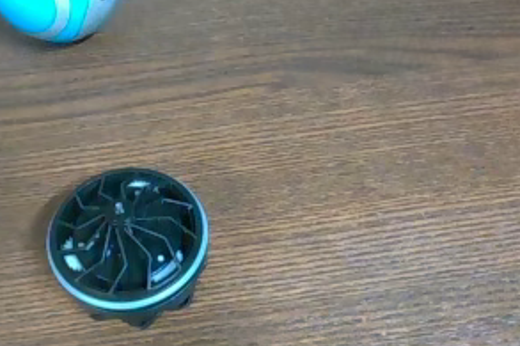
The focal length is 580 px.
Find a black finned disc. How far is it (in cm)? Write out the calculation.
Location: (126, 247)
Endpoints: (49, 238), (206, 244)
Size in pixels = √((206 - 49)² + (244 - 238)²) = 157 px
Actual size ≈ 5.2 cm
Distance from the camera = focal length × actual size / size in pixels = 580 × 5.2 / 157 = 19.2 cm
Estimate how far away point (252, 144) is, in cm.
23.4
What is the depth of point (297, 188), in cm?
22.2
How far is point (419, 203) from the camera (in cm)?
21.8
